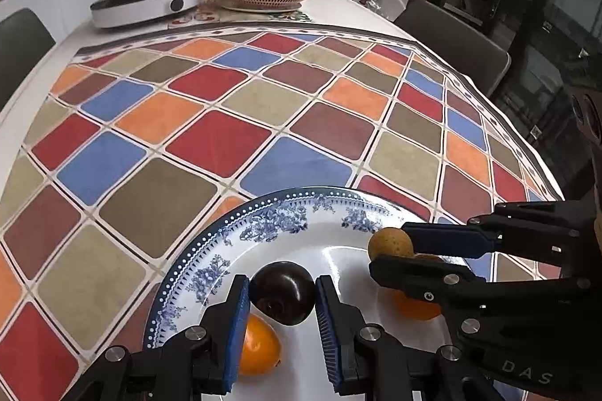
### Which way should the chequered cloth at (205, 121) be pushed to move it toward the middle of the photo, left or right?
Right

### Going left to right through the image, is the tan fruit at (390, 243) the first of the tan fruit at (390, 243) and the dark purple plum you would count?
No

